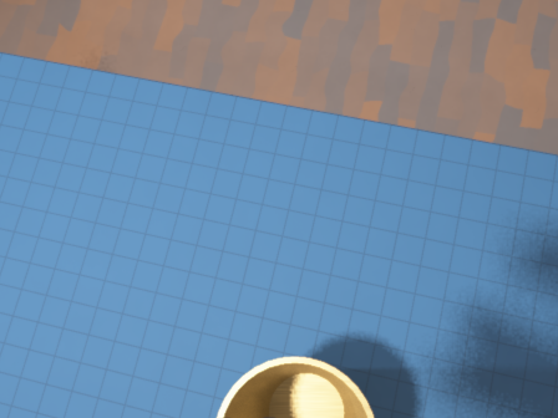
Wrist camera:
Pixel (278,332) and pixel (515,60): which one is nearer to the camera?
pixel (278,332)
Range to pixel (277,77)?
1.38 m
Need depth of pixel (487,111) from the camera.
1.30 m
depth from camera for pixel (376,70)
1.36 m
